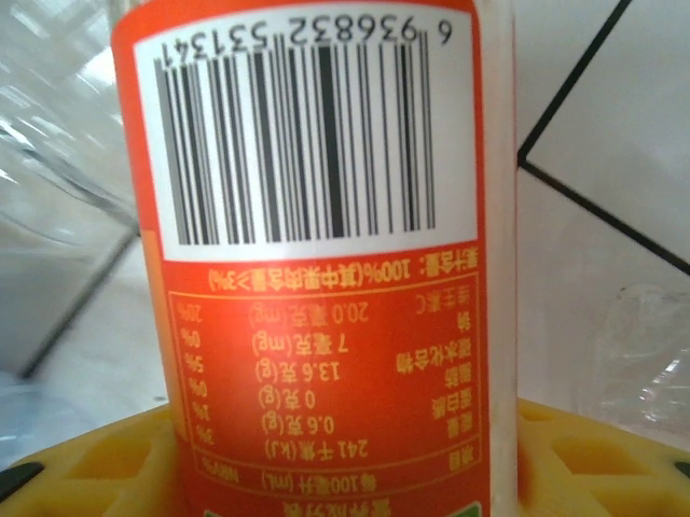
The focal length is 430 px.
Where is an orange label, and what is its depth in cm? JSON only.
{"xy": [305, 135], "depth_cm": 4.4}
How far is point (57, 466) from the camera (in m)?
0.063
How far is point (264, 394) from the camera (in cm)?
4.9
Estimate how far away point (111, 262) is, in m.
0.155
